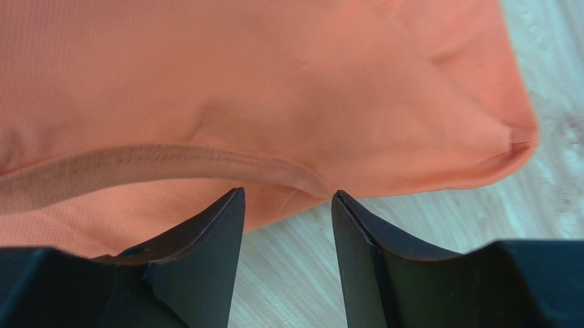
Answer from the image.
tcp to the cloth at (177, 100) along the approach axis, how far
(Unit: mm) 43
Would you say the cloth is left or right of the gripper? left
